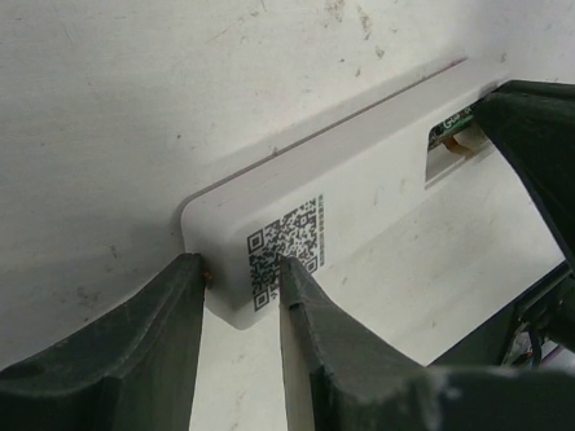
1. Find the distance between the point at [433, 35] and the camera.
about 20.3 centimeters
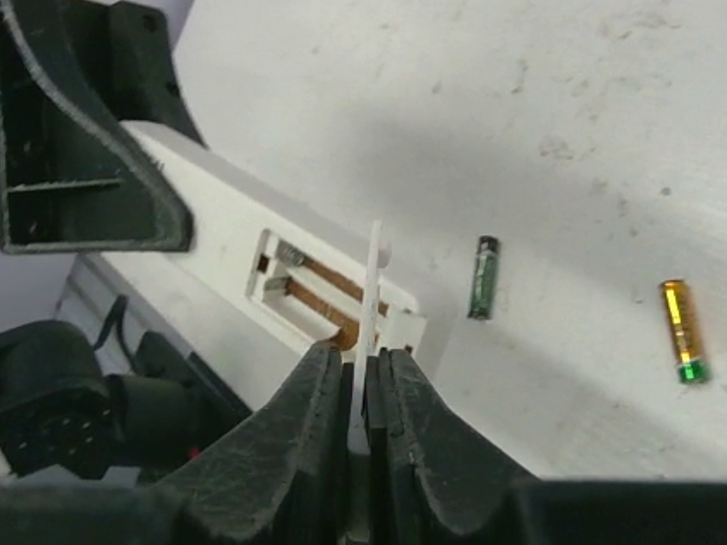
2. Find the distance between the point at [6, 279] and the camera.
about 72.6 centimeters
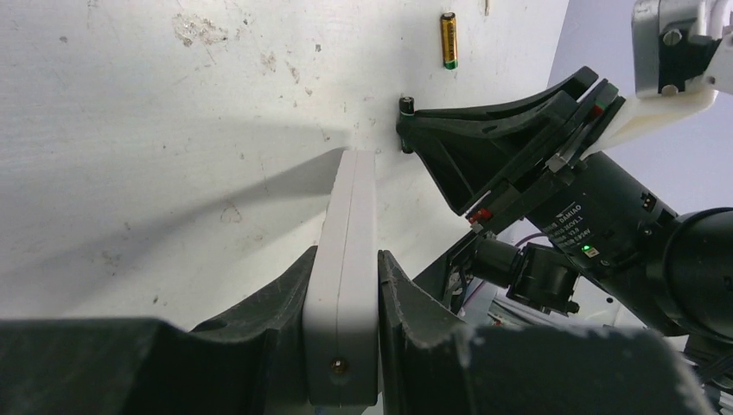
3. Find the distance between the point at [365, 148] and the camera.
about 25.3 centimeters
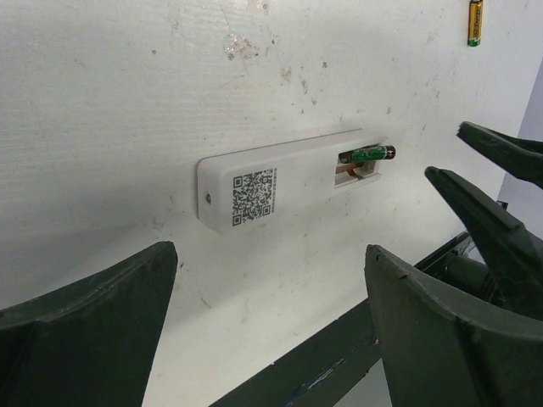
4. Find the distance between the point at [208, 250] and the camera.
about 20.2 centimeters
